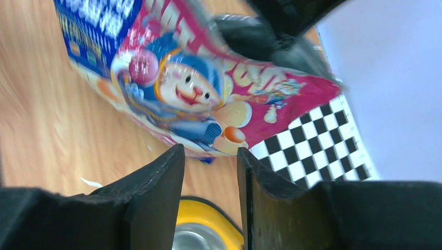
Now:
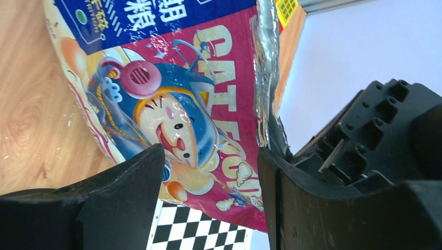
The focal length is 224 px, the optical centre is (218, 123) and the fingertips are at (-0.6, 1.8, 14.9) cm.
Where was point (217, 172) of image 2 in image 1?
[236, 89]
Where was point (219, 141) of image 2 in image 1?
[220, 64]
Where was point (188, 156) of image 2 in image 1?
[208, 95]
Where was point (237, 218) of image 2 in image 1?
[288, 117]
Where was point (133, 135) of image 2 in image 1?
[171, 113]
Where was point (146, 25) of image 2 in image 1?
[119, 29]
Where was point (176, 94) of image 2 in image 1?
[173, 57]
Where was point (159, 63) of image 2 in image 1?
[147, 46]
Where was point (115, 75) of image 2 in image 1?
[128, 78]
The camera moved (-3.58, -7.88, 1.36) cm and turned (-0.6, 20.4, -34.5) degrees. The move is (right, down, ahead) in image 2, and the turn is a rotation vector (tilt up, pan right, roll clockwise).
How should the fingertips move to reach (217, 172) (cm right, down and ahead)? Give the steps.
In image 1: (236, 89)
Lens distortion: small
With the camera's turn undone = (236, 89) rotated by (0.6, -20.4, 34.5) degrees = (177, 79)
Disparity in y = 79 - 172 = -93 px
Pixels from centre = 79 - 123 = -44 px
Depth = (focal length · move down - pixels from centre · move ahead) / disparity = (224 · (-7.88) - (-44) · 1.36) / (-93) = (-1765.12 - (-59.84)) / (-93) = -1705.28 / (-93) = 18.3 cm
Right of the camera = (x - centre x) · depth / focal length = (217 - 218) · 18.3 / 224 = -0.1 cm
Down from the camera = (y - centre y) · depth / focal length = (172 - 123) · 18.3 / 224 = 4.0 cm
Offset = (right, down, depth) - fingertips = (-0.1, 4.0, 18.3) - (-0.6, 1.8, 14.9) = (0.5, 2.2, 3.4) cm
Would the fingertips close on that exact spot? no
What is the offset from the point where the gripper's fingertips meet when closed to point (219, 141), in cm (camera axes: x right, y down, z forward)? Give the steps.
In image 1: (220, 64)
Lens distortion: small
With the camera's turn undone = (220, 64) rotated by (0.6, -20.4, 34.5) degrees = (178, 48)
Disparity in y = 48 - 141 = -93 px
Pixels from centre = 48 - 123 = -75 px
Depth = (focal length · move down - pixels from centre · move ahead) / disparity = (224 · (-7.88) - (-75) · 1.36) / (-93) = (-1765.12 - (-102)) / (-93) = -1663.12 / (-93) = 17.9 cm
Right of the camera = (x - centre x) · depth / focal length = (219 - 218) · 17.9 / 224 = 0.1 cm
Down from the camera = (y - centre y) · depth / focal length = (141 - 123) · 17.9 / 224 = 1.4 cm
Offset = (right, down, depth) - fingertips = (0.1, 1.4, 17.9) - (-0.6, 1.8, 14.9) = (0.7, -0.4, 3.0) cm
Would the fingertips close on that exact spot? no
